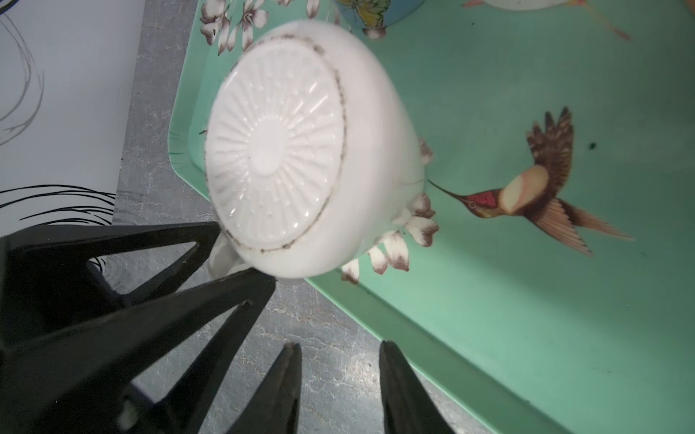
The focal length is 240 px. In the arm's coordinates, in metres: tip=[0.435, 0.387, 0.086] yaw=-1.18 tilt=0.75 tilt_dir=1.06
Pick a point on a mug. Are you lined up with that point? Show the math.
Mug: pixel (315, 169)
Where the gripper would land, going straight down: (394, 313)
Offset right in the picture ≈ 0.005 m, ignoring height (the point only appears left of the landing spot because of the viewpoint)
Offset up in the picture ≈ 0.063 m
Picture right, in the arm's axes = (cos(yaw), sin(yaw)) = (cos(-1.18), sin(-1.18)) = (0.381, -0.925)
Picture up, in the arm's axes = (-sin(yaw), cos(yaw)) = (0.925, 0.381)
Move = offset right · picture right + offset up · picture up = 0.005 · (0.381, -0.925) + 0.063 · (0.925, 0.381) = (0.060, 0.019) m
Goal = tip + move = (0.435, 0.387) + (0.060, 0.019) = (0.495, 0.406) m
Length of the move = √(0.060² + 0.019²) = 0.063 m
Lined up (within 0.02 m)? 0.063 ≥ 0.02, so no
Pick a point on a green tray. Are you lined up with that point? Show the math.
Green tray: pixel (551, 335)
Where the gripper would land, going straight down: (394, 313)
Offset right in the picture ≈ 0.075 m
Offset up in the picture ≈ 0.001 m
Picture right, in the arm's axes = (cos(yaw), sin(yaw)) = (cos(-1.18), sin(-1.18)) = (0.381, -0.925)
Picture up, in the arm's axes = (-sin(yaw), cos(yaw)) = (0.925, 0.381)
Move = offset right · picture right + offset up · picture up = 0.075 · (0.381, -0.925) + 0.001 · (0.925, 0.381) = (0.029, -0.069) m
Goal = tip + move = (0.435, 0.387) + (0.029, -0.069) = (0.464, 0.318) m
Length of the move = √(0.029² + (-0.069)²) = 0.075 m
Lined up (within 0.02 m)? 0.075 ≥ 0.02, so no
